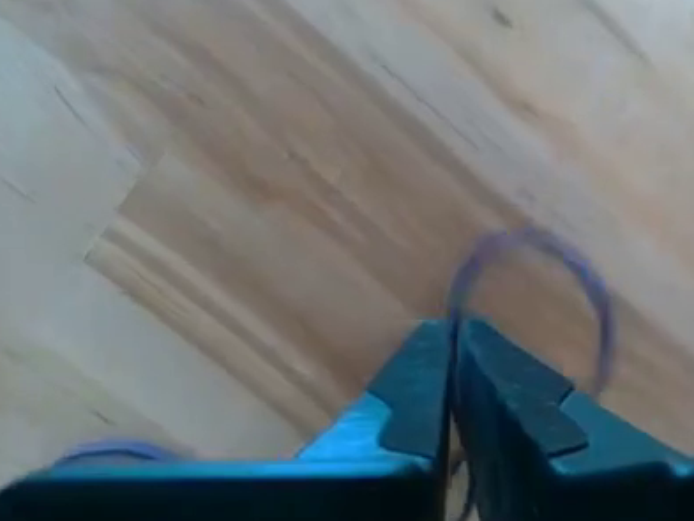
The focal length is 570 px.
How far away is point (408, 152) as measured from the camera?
10.6 centimetres

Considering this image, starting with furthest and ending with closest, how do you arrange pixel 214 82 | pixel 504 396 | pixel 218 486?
pixel 214 82, pixel 504 396, pixel 218 486

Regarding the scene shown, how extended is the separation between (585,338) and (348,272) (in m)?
0.049

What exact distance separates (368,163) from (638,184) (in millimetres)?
53

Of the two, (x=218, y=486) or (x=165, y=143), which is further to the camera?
(x=165, y=143)

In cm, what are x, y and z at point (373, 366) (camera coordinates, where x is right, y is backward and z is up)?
(0.5, -11.2, -2.0)

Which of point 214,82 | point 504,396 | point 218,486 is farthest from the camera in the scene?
point 214,82

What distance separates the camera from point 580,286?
10.9 centimetres

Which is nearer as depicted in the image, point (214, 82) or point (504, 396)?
point (504, 396)

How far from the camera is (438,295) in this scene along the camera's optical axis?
10.9cm

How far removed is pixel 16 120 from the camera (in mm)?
106

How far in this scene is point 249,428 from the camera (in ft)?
0.373

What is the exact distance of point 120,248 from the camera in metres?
0.109

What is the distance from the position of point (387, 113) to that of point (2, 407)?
9.0 cm

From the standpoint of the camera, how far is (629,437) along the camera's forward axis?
60 mm

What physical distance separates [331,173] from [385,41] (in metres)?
0.026

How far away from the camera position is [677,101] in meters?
0.103

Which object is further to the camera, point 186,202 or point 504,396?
point 186,202

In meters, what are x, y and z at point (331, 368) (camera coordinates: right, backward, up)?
(-0.003, -0.112, -0.021)

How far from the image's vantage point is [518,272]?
109 mm

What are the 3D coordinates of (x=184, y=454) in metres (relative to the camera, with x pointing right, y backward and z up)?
(-0.031, -0.115, -0.037)

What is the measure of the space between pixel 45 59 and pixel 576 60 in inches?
3.78
